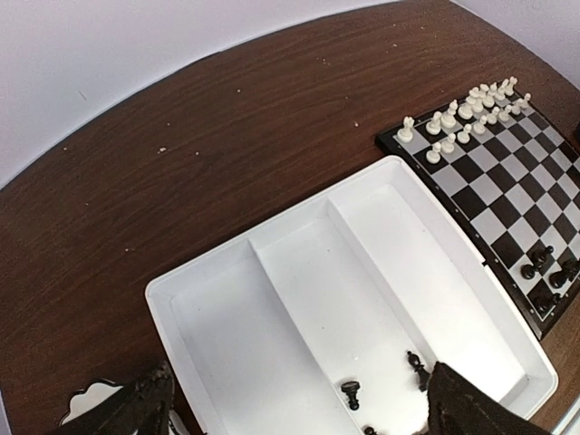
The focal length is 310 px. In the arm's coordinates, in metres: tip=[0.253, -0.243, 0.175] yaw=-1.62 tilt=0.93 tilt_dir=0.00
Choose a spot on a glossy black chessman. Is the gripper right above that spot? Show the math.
Glossy black chessman: at (351, 387)
Going straight down, the gripper lands at: (313, 381)
Error right in the picture ≈ 0.030 m
Error up in the picture ≈ -0.006 m
Picture right, in the arm's axes = (cos(yaw), sin(yaw)) = (cos(-1.62), sin(-1.62)) = (-0.049, -0.999)
Picture up, in the arm's axes = (-sin(yaw), cos(yaw)) = (0.999, -0.049)
Move = error right * picture right + error up * picture up = 0.030 * (-0.049, -0.999) + (-0.006) * (0.999, -0.049) = (-0.007, -0.030) m
Target = tip + move = (0.253, -0.243) + (-0.007, -0.030) = (0.246, -0.273) m
Distance to move = sqrt((-0.007)^2 + (-0.030)^2) = 0.031 m
Lined up (within 0.02 m)? 0.031 >= 0.02, so no
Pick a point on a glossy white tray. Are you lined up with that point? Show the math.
Glossy white tray: at (314, 301)
Going straight down, the gripper lands at: (313, 381)
Error right in the picture ≈ 0.002 m
Error up in the picture ≈ 0.071 m
Picture right, in the arm's axes = (cos(yaw), sin(yaw)) = (cos(-1.62), sin(-1.62)) = (-0.049, -0.999)
Picture up, in the arm's axes = (-sin(yaw), cos(yaw)) = (0.999, -0.049)
Move = error right * picture right + error up * picture up = 0.002 * (-0.049, -0.999) + 0.071 * (0.999, -0.049) = (0.071, -0.005) m
Target = tip + move = (0.253, -0.243) + (0.071, -0.005) = (0.324, -0.248) m
Distance to move = sqrt(0.071^2 + (-0.005)^2) = 0.071 m
Lined up (within 0.02 m)? 0.071 >= 0.02, so no
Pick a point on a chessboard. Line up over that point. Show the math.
Chessboard: at (508, 183)
Going straight down, the gripper lands at: (313, 381)
Error right in the picture ≈ 0.228 m
Error up in the picture ≈ 0.186 m
Picture right, in the arm's axes = (cos(yaw), sin(yaw)) = (cos(-1.62), sin(-1.62)) = (-0.049, -0.999)
Picture up, in the arm's axes = (-sin(yaw), cos(yaw)) = (0.999, -0.049)
Move = error right * picture right + error up * picture up = 0.228 * (-0.049, -0.999) + 0.186 * (0.999, -0.049) = (0.175, -0.237) m
Target = tip + move = (0.253, -0.243) + (0.175, -0.237) = (0.428, -0.480) m
Distance to move = sqrt(0.175^2 + (-0.237)^2) = 0.295 m
Lined up to begin with (within 0.02 m)? 0.295 >= 0.02, so no
